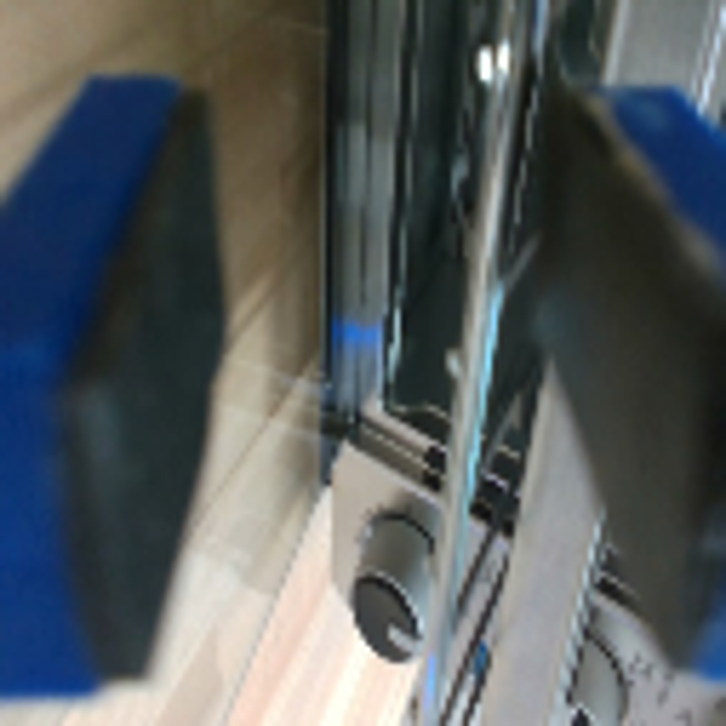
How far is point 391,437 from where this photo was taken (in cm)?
25.9

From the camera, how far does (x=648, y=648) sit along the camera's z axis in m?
0.23

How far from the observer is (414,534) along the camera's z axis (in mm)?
256

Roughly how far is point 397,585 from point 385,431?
0.04 metres

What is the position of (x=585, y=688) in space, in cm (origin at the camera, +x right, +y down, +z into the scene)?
(7.3, 8.0, 23.4)

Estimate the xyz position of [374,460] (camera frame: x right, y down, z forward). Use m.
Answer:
(0.004, 0.027, 0.261)

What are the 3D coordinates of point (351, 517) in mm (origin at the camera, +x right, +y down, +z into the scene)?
(-4, 45, 277)

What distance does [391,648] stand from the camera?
258mm

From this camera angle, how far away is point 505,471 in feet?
0.81

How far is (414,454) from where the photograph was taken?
0.26m

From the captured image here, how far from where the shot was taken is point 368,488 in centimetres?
26.7

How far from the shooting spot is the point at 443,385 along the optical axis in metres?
0.26

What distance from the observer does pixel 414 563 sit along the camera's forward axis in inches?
9.87
